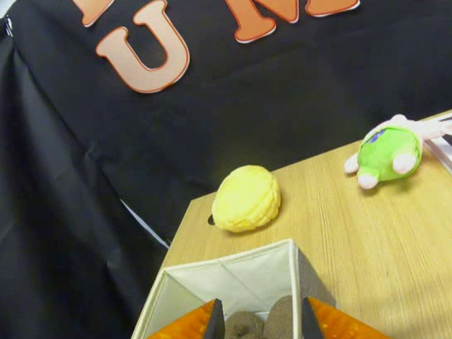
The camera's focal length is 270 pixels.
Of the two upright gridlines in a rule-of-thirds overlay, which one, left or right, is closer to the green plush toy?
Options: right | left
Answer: right
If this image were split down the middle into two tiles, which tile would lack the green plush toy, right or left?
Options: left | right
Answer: left
